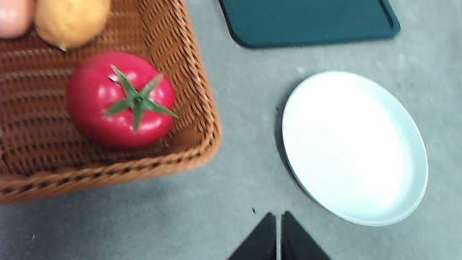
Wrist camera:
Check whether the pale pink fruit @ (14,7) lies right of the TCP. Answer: No.
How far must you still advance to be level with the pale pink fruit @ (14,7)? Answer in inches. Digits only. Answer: 9.4
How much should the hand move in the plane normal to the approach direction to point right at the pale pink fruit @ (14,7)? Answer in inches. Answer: left: 8.8 and up: 2.1
